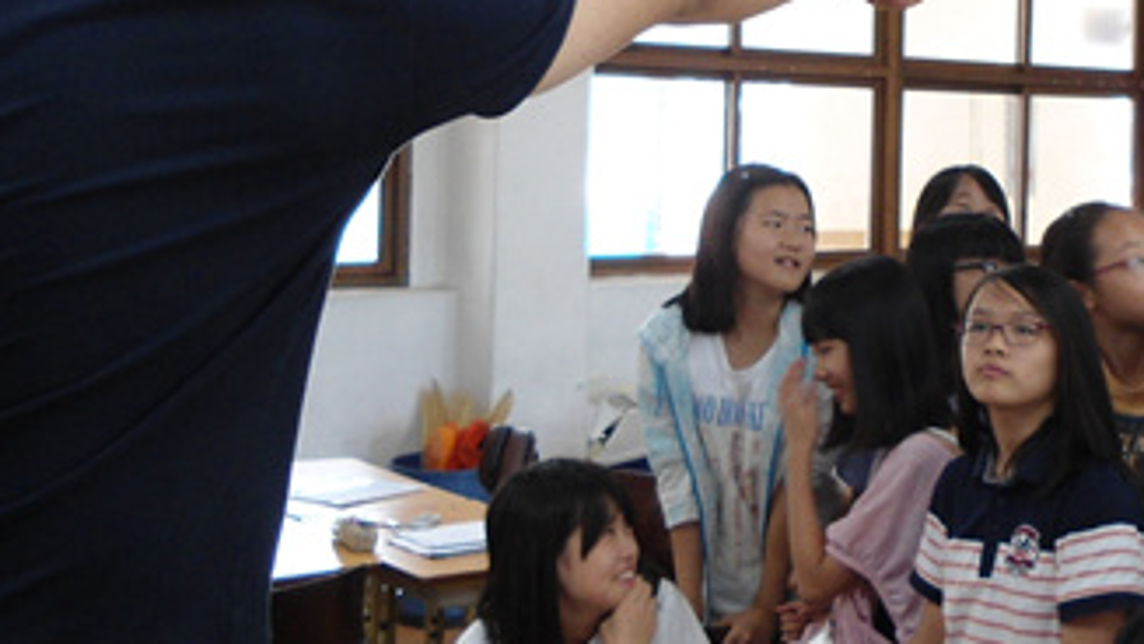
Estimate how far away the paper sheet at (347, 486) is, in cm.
489.8
